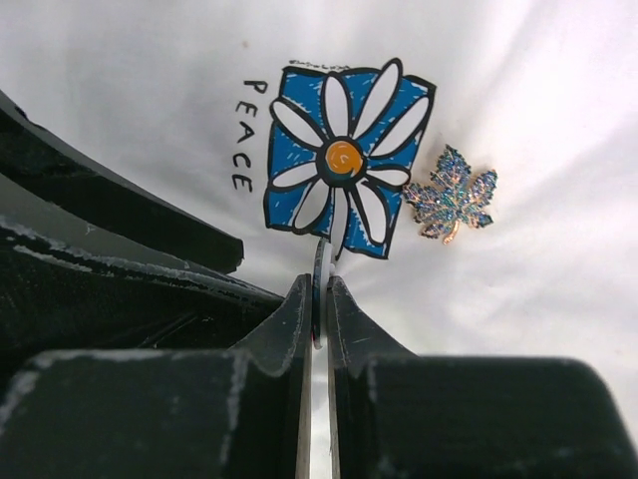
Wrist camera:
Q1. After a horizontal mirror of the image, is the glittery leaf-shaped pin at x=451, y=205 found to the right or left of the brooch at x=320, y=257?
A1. left

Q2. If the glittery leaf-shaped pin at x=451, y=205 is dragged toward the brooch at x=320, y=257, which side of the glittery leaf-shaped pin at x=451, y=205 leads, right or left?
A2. left

